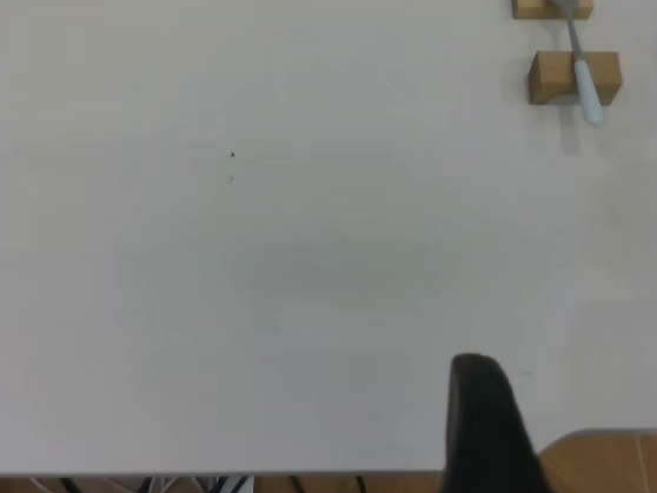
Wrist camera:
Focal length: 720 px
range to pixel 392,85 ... 57.7 cm
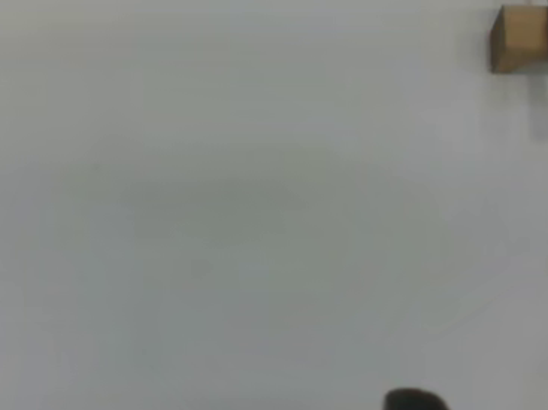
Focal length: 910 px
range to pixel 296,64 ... 56.1 cm
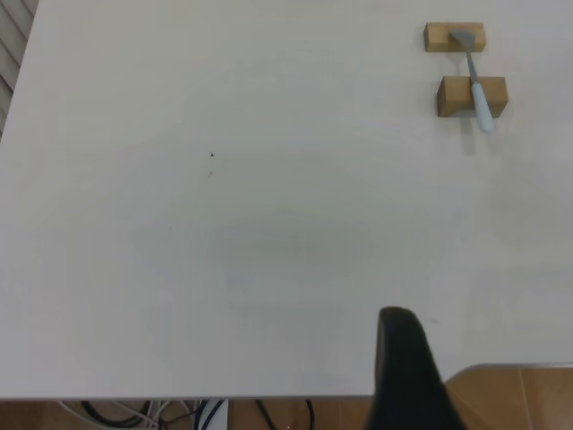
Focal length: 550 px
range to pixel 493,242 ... 50.8 cm
